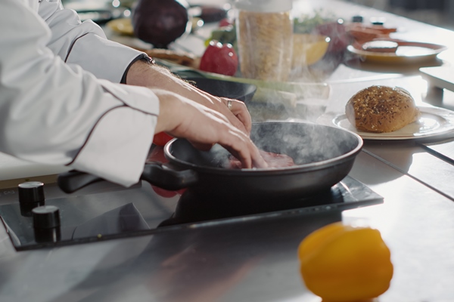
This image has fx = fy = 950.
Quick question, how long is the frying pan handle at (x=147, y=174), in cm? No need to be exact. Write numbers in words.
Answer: eighteen centimetres
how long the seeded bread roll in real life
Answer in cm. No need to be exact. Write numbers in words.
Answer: twelve centimetres
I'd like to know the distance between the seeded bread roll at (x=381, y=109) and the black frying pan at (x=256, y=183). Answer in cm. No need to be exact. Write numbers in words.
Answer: forty-two centimetres
